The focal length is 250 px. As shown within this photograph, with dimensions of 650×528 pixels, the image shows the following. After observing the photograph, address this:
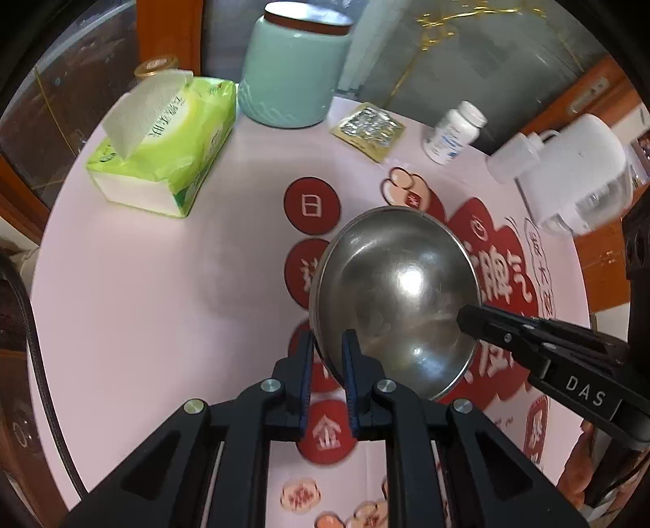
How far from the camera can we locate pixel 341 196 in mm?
243

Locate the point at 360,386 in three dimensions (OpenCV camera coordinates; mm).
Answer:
(13, 38, 79)

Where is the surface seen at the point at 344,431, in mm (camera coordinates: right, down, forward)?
(18, 132, 180)

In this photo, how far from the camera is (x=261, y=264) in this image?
20.1cm

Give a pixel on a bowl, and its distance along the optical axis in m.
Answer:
(396, 301), 0.148 m

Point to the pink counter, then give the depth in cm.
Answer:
(142,293), 16.5 cm

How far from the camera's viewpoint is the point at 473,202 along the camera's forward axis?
0.315 m

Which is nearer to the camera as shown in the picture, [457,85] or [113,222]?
[113,222]

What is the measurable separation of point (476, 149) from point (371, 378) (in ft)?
1.638

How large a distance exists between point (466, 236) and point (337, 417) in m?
0.263

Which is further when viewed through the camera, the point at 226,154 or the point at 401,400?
the point at 226,154

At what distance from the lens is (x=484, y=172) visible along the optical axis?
0.358m

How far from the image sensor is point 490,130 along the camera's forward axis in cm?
37.2

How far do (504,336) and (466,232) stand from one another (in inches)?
8.82

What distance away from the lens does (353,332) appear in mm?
115

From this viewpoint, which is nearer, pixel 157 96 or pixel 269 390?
pixel 269 390

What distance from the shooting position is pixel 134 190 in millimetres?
152

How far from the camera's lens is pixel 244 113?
0.239 meters

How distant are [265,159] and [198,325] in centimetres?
17.0
